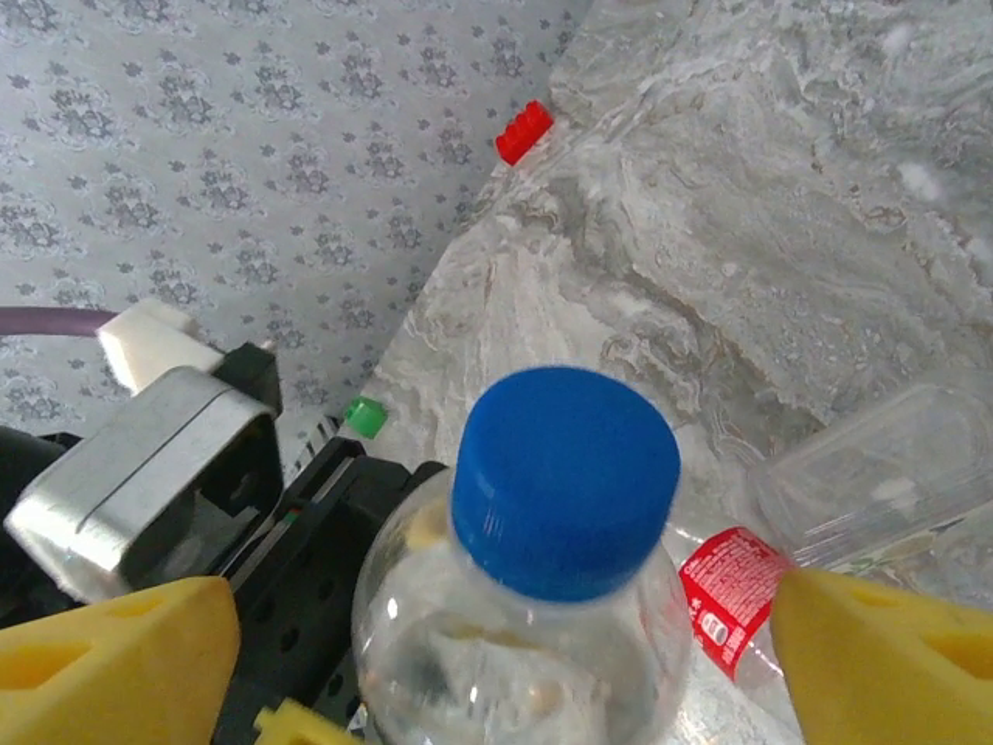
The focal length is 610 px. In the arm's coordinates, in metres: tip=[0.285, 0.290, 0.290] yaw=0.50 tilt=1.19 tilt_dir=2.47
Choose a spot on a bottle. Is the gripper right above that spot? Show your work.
Bottle: at (529, 663)
Spot straight below the gripper: (953, 698)
Error right in the picture ≈ 0.004 m
Error up in the picture ≈ -0.009 m (measured parallel to the ground, though from here the point appears above the landing spot)
Picture right, in the arm's axes = (cos(yaw), sin(yaw)) = (cos(0.50), sin(0.50)) = (0.878, 0.479)
Picture up, in the arm's axes = (-sin(yaw), cos(yaw)) = (-0.479, 0.878)
Move = error right × picture right + error up × picture up = 0.004 × (0.878, 0.479) + (-0.009) × (-0.479, 0.878) = (0.008, -0.006) m
Target = tip + move = (0.285, 0.290) + (0.008, -0.006) = (0.293, 0.284) m
Distance to move = √(0.008² + (-0.006)²) = 0.010 m
Lined up (within 0.02 m)? 0.010 < 0.02, so yes
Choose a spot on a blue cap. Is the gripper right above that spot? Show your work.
Blue cap: at (529, 495)
Spot straight below the gripper: (953, 698)
Error right in the picture ≈ 0.021 m (measured parallel to the ground, though from here the point appears left of the landing spot)
Error up in the picture ≈ 0.007 m
Picture right, in the arm's axes = (cos(yaw), sin(yaw)) = (cos(0.50), sin(0.50)) = (0.878, 0.479)
Picture up, in the arm's axes = (-sin(yaw), cos(yaw)) = (-0.479, 0.878)
Move = error right × picture right + error up × picture up = 0.021 × (0.878, 0.479) + 0.007 × (-0.479, 0.878) = (0.015, 0.016) m
Target = tip + move = (0.285, 0.290) + (0.015, 0.016) = (0.300, 0.306) m
Distance to move = √(0.015² + 0.016²) = 0.022 m
Lined up (within 0.02 m)? 0.022 ≥ 0.02, so no
